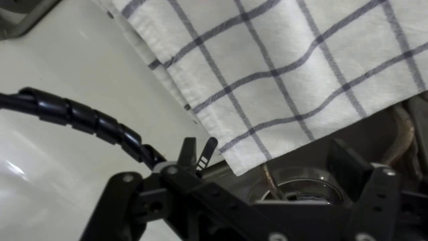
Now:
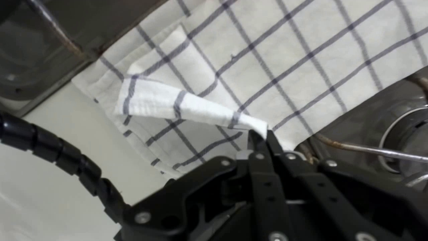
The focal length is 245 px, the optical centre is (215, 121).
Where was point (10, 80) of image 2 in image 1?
out of view
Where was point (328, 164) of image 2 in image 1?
on the gripper
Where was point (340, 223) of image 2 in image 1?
on the gripper
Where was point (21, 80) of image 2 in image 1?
out of view
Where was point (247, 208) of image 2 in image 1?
on the gripper
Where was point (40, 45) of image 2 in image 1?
out of view
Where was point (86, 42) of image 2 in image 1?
out of view
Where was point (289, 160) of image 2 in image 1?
on the gripper
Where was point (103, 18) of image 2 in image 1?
out of view
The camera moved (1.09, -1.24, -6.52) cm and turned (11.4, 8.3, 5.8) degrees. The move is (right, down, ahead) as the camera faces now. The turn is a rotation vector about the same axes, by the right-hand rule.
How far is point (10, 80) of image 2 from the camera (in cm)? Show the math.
Same point in image 1: out of view, so can't triangulate
Depth by eye ≈ 21.2 cm
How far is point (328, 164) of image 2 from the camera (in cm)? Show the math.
Same point in image 1: it moves with the camera, so can't triangulate
Depth by eye ≈ 11.9 cm
